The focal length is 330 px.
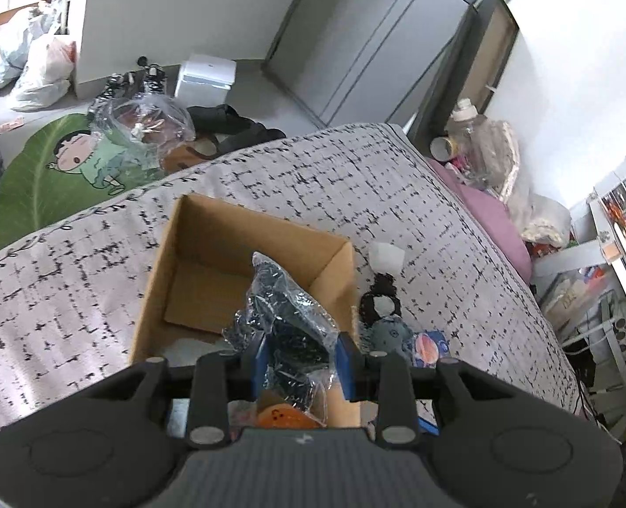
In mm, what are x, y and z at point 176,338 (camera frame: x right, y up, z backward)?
(-119, -74, -263)

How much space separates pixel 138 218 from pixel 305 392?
255 millimetres

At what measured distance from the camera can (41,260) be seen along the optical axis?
0.23 metres

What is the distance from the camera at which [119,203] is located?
299 millimetres

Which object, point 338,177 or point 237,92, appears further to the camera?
point 237,92

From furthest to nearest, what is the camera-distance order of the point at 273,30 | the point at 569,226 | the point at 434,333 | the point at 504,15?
1. the point at 273,30
2. the point at 569,226
3. the point at 504,15
4. the point at 434,333

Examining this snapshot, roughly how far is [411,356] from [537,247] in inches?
25.18

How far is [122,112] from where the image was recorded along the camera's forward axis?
0.79m

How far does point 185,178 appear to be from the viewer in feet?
1.16

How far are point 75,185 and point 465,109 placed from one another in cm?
102.7

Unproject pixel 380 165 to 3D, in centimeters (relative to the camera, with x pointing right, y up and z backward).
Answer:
(11.2, 14.7, -52.5)

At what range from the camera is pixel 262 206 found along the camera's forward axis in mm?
380

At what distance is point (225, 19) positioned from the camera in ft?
3.41

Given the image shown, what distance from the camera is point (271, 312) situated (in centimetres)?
14.5

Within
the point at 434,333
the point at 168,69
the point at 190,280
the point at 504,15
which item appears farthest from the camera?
the point at 168,69

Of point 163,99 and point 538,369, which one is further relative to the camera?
point 163,99

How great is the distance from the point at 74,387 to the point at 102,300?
8.4 centimetres

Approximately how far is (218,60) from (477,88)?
948 mm

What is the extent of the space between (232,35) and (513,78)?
1096 mm

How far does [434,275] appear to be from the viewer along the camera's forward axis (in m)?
0.46

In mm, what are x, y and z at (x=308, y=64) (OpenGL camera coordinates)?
(-13, 834, -1272)

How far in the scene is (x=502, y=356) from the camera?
1.418 feet

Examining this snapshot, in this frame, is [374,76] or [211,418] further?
[374,76]
